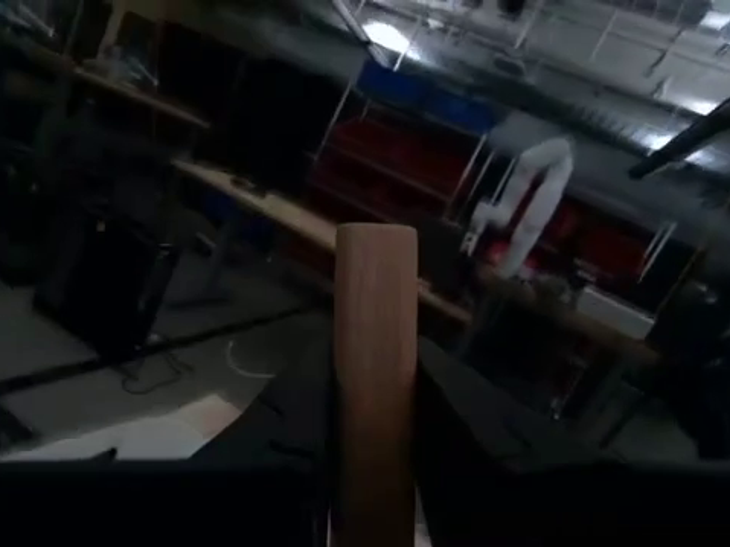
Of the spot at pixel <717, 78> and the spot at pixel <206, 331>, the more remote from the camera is the spot at pixel <717, 78>.
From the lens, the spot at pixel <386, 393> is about 0.09 m away.
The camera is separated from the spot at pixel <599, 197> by 3.77 m.
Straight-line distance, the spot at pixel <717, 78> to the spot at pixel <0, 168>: 4.16 m.
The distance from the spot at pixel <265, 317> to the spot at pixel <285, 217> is 0.80 m.
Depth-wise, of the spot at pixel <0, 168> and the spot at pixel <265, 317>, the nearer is the spot at pixel <0, 168>.
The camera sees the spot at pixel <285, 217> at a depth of 2.52 m.
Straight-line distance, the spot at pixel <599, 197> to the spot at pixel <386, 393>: 4.10 m.
